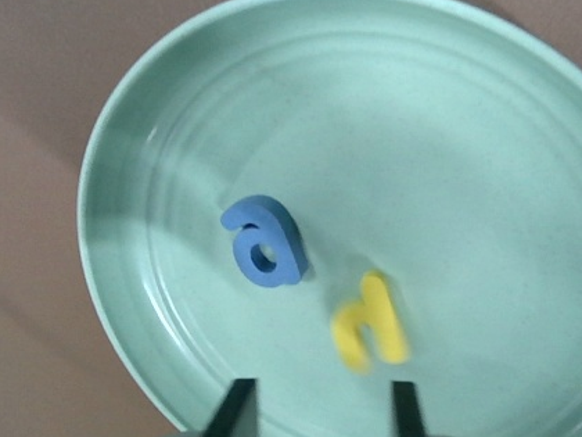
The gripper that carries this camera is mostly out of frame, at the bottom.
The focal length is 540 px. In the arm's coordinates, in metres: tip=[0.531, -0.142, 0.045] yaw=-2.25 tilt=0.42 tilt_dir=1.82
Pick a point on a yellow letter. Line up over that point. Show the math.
Yellow letter: pixel (370, 322)
Going straight down, the gripper lands at: (357, 343)
Gap right in the image ≈ 0.005 m
Gap up in the image ≈ 0.010 m
Image right, in the arm's axes = (cos(yaw), sin(yaw)) = (cos(-2.25), sin(-2.25)) = (-0.628, -0.778)
Image up, in the arm's axes = (-sin(yaw), cos(yaw)) = (0.778, -0.628)
Move = gap right × image right + gap up × image up = 0.005 × (-0.628, -0.778) + 0.010 × (0.778, -0.628) = (0.005, -0.010) m
Target = tip + move = (0.531, -0.142) + (0.005, -0.010) = (0.536, -0.152) m
Distance to move = √(0.005² + (-0.010)²) = 0.011 m
Lined up to begin with (within 0.02 m)? 0.011 < 0.02, so yes
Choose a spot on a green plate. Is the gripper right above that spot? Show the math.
Green plate: pixel (173, 121)
Going straight down, the gripper lands at: (357, 343)
Gap right in the image ≈ -0.061 m
Gap up in the image ≈ 0.083 m
Image right, in the arm's axes = (cos(yaw), sin(yaw)) = (cos(-2.25), sin(-2.25)) = (-0.628, -0.778)
Image up, in the arm's axes = (-sin(yaw), cos(yaw)) = (0.778, -0.628)
Move = gap right × image right + gap up × image up = -0.061 × (-0.628, -0.778) + 0.083 × (0.778, -0.628) = (0.103, -0.005) m
Target = tip + move = (0.531, -0.142) + (0.103, -0.005) = (0.634, -0.147) m
Distance to move = √(0.103² + (-0.005)²) = 0.103 m
Lined up (within 0.02 m)? 0.103 ≥ 0.02, so no
